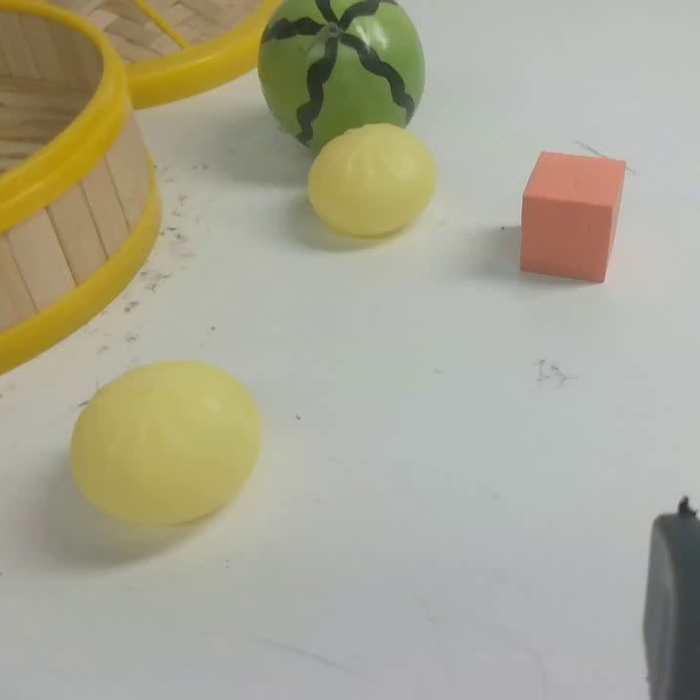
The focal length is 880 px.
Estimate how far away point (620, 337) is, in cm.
32.1
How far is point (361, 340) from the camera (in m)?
0.326
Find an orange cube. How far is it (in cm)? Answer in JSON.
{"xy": [573, 215], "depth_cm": 32.6}
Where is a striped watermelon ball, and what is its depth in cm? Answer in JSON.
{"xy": [342, 67], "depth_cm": 36.7}
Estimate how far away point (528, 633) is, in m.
0.238
